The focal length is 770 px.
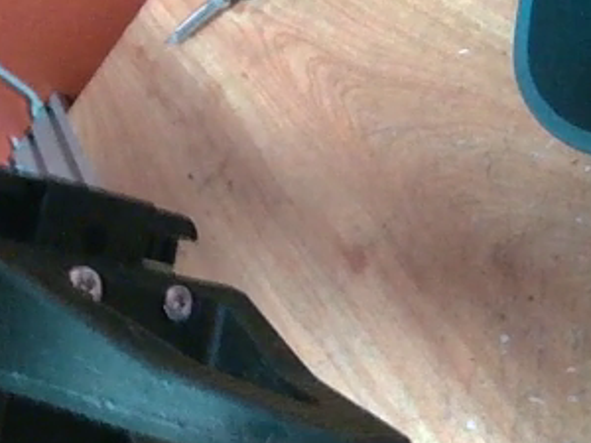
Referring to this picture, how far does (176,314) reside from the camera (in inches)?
5.86

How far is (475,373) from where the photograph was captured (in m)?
0.296

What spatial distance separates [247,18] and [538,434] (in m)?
0.331

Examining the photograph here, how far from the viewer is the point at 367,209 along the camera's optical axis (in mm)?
367

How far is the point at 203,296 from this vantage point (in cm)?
15.3

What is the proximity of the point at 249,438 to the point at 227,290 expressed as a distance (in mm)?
63

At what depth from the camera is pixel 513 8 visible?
1.136ft

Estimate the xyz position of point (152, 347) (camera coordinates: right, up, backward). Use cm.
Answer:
(-2.1, -1.9, -11.5)

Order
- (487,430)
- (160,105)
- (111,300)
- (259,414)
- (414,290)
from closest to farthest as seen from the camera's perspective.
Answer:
(259,414)
(111,300)
(487,430)
(414,290)
(160,105)

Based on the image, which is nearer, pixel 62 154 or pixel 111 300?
pixel 111 300

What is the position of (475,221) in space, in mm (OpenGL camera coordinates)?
(76, 0, -320)

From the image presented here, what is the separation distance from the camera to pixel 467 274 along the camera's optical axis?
0.314 meters

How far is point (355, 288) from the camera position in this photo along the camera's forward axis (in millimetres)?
354

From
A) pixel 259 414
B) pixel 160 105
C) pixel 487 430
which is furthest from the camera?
pixel 160 105

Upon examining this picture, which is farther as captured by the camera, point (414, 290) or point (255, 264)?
point (255, 264)

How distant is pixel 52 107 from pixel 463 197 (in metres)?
0.441

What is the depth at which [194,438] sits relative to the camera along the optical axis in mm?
106

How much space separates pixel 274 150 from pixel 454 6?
12.5cm

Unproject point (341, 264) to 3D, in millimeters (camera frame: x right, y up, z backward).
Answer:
(22, -21, -365)

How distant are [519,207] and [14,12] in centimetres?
47.5

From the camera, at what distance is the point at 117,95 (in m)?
0.589

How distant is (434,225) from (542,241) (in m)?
0.054

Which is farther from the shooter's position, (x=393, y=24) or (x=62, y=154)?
(x=62, y=154)
